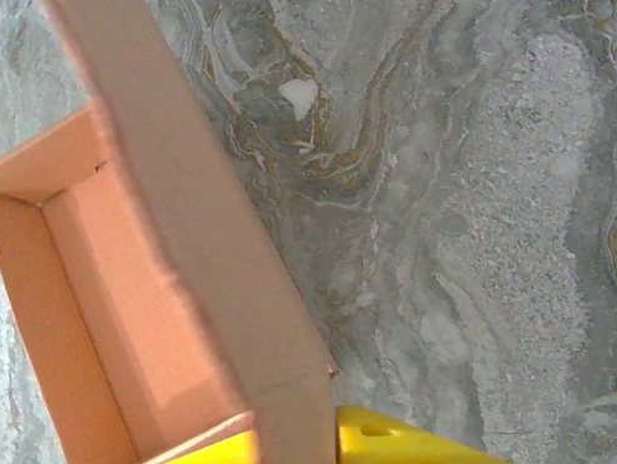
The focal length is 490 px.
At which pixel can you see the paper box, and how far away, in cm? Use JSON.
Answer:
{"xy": [110, 323], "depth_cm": 22.9}

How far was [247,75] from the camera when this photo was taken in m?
0.250

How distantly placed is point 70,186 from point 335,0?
0.536 ft

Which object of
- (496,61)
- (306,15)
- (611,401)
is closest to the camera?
(611,401)

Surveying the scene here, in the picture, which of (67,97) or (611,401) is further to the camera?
(67,97)

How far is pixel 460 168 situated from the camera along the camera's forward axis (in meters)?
0.219

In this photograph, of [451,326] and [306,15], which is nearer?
[451,326]

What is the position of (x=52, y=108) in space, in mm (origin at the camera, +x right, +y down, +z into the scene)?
(-139, -67, 267)

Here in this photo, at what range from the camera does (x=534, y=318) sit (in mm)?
200

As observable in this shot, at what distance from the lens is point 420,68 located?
0.233m

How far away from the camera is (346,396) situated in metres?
0.208

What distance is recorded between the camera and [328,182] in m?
0.229

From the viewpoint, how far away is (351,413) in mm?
86

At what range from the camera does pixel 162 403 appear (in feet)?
0.711

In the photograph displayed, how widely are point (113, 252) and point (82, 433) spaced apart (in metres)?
0.082

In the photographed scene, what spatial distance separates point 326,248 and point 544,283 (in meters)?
0.096

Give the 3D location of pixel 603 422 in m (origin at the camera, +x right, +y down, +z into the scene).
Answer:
(0.119, 0.076, 0.186)
